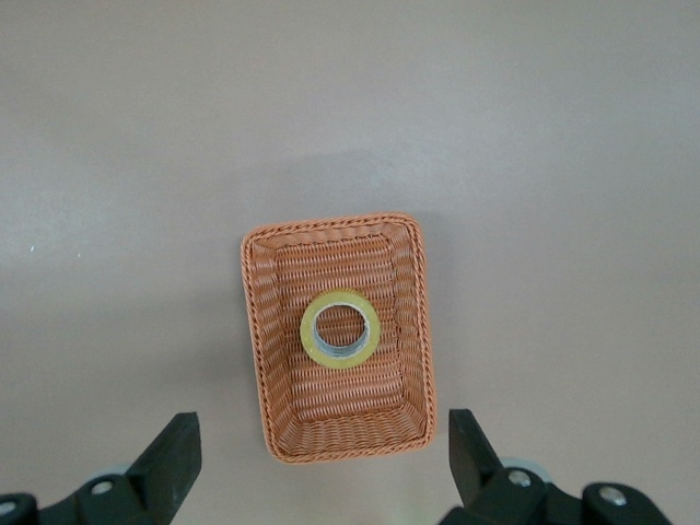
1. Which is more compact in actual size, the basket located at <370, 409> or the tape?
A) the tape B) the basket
A) the tape
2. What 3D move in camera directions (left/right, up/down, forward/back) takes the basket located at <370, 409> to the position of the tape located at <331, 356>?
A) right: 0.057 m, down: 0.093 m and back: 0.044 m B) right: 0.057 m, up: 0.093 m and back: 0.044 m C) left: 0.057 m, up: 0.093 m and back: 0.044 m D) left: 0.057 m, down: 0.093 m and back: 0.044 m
C) left: 0.057 m, up: 0.093 m and back: 0.044 m
